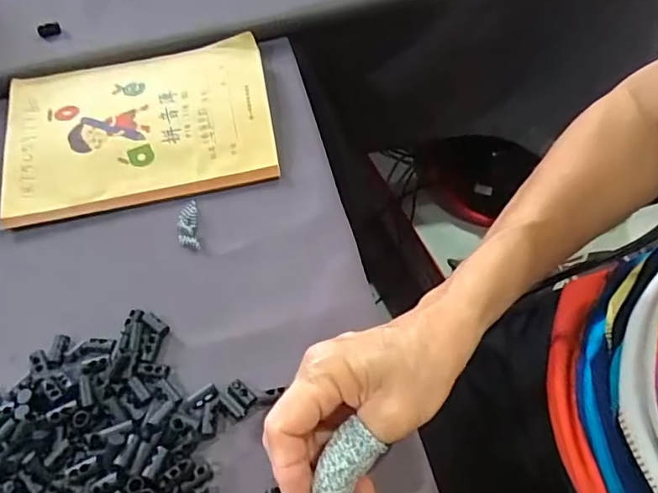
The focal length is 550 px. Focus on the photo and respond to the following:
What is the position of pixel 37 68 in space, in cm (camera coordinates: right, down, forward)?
(-25.1, -15.4, 48.3)

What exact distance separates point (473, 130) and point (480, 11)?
21.8 cm

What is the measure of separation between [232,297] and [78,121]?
0.206 meters

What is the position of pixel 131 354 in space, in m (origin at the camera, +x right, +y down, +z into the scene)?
(-0.124, 0.068, 0.352)

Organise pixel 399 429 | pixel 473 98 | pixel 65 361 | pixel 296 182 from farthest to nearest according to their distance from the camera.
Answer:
1. pixel 473 98
2. pixel 296 182
3. pixel 65 361
4. pixel 399 429

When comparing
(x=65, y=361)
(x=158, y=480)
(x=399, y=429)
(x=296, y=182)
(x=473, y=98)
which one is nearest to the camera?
(x=399, y=429)

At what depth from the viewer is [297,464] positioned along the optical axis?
0.852 feet

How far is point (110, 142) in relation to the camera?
43.7 cm

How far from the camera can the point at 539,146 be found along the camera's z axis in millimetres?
681

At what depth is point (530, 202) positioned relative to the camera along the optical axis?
32.6 cm

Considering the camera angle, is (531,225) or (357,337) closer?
(357,337)

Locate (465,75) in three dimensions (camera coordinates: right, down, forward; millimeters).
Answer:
(155, -194, 610)

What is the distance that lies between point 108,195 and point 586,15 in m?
0.507

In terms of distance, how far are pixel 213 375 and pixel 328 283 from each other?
3.72 inches

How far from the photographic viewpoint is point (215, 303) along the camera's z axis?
37.4cm

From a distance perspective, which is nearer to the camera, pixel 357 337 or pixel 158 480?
pixel 357 337

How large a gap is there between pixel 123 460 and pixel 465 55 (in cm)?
49.5

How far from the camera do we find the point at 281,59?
493 mm

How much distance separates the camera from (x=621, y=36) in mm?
613

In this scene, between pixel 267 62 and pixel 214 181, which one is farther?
pixel 267 62

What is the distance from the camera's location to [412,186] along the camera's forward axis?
830 mm

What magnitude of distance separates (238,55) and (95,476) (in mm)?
337

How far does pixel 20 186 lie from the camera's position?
1.407ft
